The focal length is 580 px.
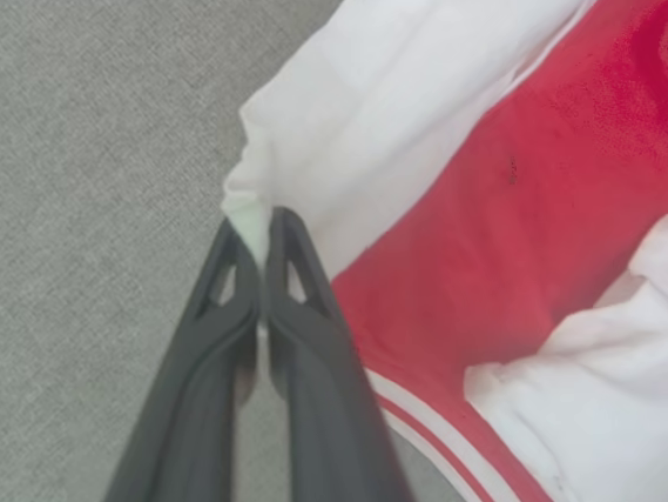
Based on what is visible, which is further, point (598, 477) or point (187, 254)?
point (187, 254)

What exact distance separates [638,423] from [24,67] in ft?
0.934

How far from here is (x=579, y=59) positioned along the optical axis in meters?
0.226

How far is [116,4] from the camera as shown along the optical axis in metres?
0.245

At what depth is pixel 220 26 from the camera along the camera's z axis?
23.9 centimetres

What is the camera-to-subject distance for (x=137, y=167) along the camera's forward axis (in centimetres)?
23.8

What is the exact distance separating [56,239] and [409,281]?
0.488 ft

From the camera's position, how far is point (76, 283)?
0.777 feet

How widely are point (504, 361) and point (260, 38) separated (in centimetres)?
16.2

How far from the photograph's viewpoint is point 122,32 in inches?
9.58

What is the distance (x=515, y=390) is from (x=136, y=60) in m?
0.200

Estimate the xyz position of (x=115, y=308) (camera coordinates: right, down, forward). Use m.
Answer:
(-0.090, 0.024, 0.235)

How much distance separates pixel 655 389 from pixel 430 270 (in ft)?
0.274

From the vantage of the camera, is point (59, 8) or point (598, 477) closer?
point (598, 477)

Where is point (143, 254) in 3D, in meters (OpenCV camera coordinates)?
(-0.079, 0.002, 0.236)

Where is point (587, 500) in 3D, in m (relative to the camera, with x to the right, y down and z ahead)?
(0.083, 0.081, 0.203)

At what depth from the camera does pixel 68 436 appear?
23.4 centimetres

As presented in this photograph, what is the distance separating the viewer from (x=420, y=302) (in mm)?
225

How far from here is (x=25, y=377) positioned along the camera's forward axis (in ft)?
0.775

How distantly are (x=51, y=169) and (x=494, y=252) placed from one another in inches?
7.43

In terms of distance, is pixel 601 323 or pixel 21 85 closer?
pixel 601 323
